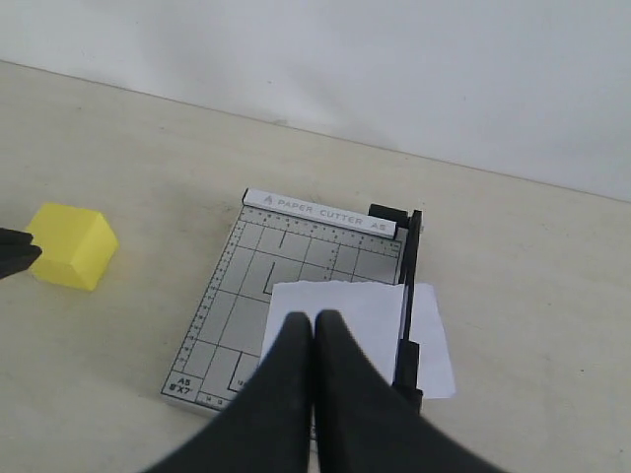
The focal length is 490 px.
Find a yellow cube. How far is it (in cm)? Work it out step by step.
Location: (77, 241)
Edge pixels: (63, 284), (78, 208)
Span in pixels = √((78 - 63)² + (284 - 208)²) = 77 px
Physical span ≈ 7.6 cm
Distance = focal length × physical span / span in pixels = 490 × 7.6 / 77 = 48.4 cm
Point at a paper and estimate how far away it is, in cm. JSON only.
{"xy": [369, 305], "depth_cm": 45.6}
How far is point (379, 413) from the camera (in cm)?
7.4
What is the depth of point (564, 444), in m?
0.421
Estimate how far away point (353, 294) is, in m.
0.462
